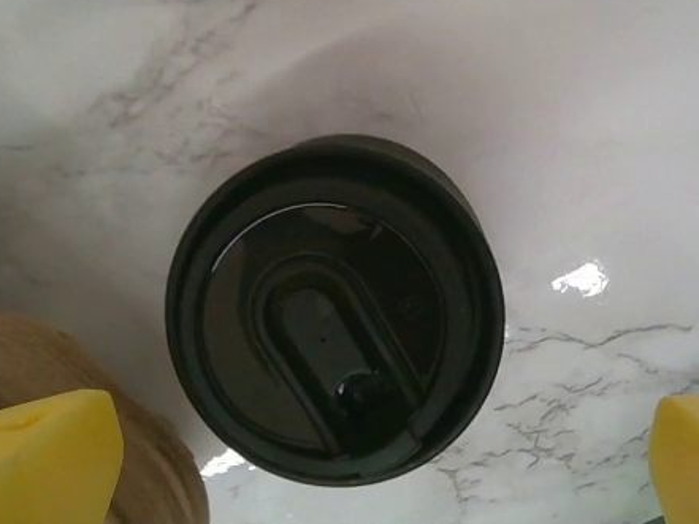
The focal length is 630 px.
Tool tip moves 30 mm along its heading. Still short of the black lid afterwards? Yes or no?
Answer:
Yes.
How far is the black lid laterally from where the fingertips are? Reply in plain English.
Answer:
12 mm to the left, more or less.
